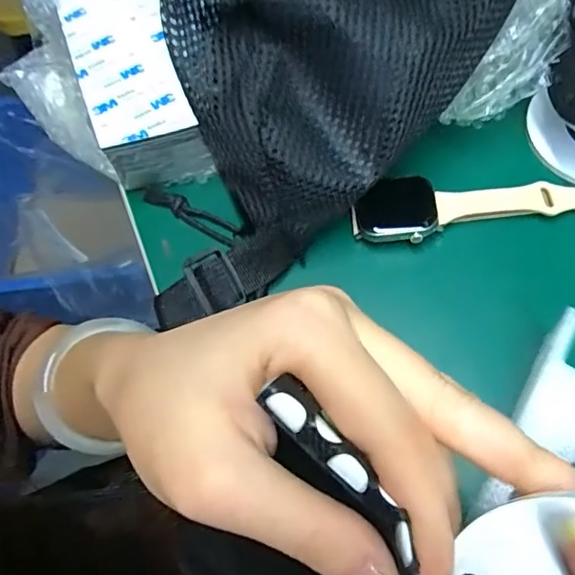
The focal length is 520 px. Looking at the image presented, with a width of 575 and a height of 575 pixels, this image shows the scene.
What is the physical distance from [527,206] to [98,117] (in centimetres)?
21.9

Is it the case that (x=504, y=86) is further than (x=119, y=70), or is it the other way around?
(x=119, y=70)

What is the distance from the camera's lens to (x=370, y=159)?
23.1cm

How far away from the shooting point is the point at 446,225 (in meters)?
0.26

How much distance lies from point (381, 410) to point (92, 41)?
272 mm

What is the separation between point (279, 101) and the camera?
215 mm

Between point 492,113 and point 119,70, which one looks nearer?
point 492,113

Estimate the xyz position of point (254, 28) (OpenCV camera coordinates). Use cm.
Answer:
(-1.0, -10.0, 20.8)

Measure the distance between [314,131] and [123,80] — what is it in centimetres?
12.0

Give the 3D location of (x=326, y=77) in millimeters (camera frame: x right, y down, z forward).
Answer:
(19, -88, 219)

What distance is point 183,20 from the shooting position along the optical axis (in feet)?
0.71

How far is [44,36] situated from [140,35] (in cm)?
5.2

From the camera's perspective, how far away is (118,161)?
0.28 metres

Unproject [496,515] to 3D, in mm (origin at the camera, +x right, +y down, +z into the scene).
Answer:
(45, 48, 102)

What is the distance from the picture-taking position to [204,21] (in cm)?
21.4

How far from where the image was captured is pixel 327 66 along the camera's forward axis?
21.6cm

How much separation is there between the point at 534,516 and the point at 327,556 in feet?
0.15

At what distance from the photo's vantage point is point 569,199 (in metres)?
0.25

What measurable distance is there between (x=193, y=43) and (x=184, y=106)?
5.6cm

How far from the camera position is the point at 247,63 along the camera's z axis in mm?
212
